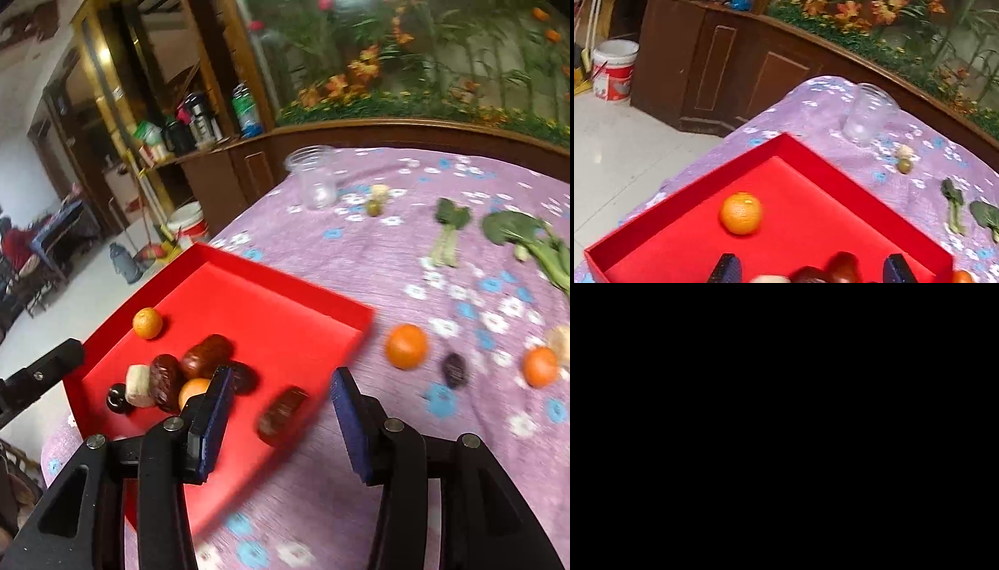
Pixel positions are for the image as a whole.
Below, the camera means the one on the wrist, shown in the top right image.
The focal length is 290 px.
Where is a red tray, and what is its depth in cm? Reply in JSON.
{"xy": [635, 243], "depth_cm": 16.5}
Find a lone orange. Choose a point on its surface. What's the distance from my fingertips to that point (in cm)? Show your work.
Where the fingertips would meet: pixel (812, 258), depth ≈ 13.1 cm
Lone orange: pixel (741, 213), depth ≈ 20.9 cm
Forward = object depth − fingertip depth = 20.9 − 13.1 = 7.8 cm
Right of the fingertips ≈ -5.2 cm
Down from the fingertips ≈ -1.2 cm
Distance = √(forward² + right² + down²) = √(7.8² + (-5.2)² + (-1.2)²) = 9.5 cm
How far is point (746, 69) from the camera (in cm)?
140.4
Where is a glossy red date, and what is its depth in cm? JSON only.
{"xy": [845, 274], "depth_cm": 20.8}
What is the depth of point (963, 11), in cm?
106.4
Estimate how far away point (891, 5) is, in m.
1.126
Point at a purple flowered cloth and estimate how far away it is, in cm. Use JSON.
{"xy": [913, 196], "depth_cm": 41.1}
